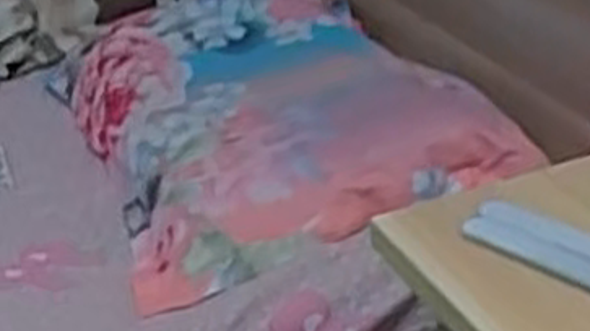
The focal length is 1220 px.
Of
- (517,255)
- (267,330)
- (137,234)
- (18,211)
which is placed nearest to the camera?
(517,255)

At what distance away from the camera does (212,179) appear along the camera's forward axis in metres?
1.214

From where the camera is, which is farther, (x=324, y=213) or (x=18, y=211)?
(x=18, y=211)

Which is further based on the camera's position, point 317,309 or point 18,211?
point 18,211

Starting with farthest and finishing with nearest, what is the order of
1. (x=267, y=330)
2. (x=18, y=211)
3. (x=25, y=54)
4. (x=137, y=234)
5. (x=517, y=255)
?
(x=25, y=54) > (x=18, y=211) > (x=137, y=234) > (x=267, y=330) > (x=517, y=255)

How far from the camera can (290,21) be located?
149.7 centimetres

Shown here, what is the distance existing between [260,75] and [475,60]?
27.7 centimetres

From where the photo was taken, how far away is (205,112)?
134.8 cm

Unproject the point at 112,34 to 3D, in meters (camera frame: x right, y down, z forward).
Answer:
(-0.237, -0.170, 1.589)

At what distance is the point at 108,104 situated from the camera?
4.814ft

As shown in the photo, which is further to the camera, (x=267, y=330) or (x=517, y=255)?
(x=267, y=330)

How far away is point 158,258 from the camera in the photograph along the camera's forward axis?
119.2cm

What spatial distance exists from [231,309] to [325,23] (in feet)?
1.613

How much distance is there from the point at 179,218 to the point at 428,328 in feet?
0.869

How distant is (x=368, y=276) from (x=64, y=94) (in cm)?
62.5

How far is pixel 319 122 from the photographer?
1.275 m

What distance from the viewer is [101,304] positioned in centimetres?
115.8

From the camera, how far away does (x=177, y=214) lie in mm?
1201

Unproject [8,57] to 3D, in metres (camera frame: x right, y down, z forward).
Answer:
(-0.398, -0.150, 1.699)

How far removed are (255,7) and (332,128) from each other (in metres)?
0.351

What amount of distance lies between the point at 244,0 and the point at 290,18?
76mm

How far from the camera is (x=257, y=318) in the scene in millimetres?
1123

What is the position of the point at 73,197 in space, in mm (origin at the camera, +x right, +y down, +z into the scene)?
(-255, 37, 1409)
